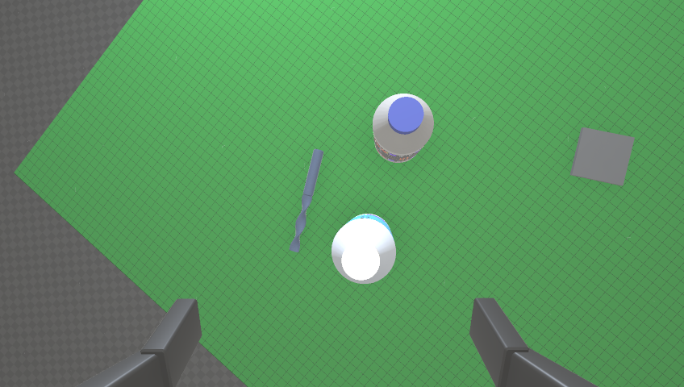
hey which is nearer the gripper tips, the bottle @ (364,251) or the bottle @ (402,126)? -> bottle @ (364,251)
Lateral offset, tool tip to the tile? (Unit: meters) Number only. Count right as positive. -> 0.301
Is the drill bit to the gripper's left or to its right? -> left
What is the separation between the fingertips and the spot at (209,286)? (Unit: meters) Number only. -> 0.386
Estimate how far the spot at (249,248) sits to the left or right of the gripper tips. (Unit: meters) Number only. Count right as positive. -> -0.110
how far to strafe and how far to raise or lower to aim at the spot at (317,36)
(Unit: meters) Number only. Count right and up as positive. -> -0.023, 0.122
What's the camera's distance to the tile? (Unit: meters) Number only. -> 0.414
